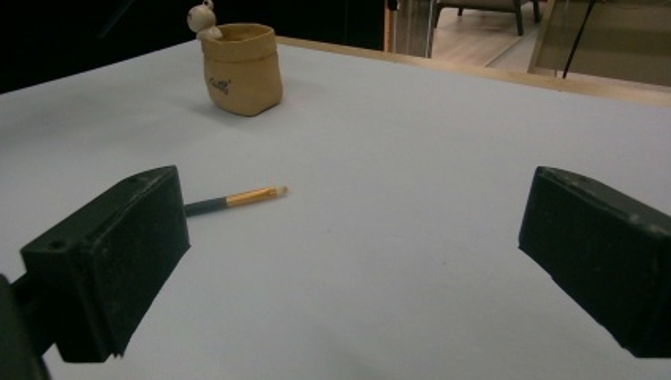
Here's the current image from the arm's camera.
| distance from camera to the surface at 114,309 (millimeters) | 61 |
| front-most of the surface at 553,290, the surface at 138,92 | surface at 553,290 |
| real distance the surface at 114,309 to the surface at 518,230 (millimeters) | 213 |
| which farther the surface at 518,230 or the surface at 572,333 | surface at 518,230 |
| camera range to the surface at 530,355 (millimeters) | 151 |
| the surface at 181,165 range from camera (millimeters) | 296 |
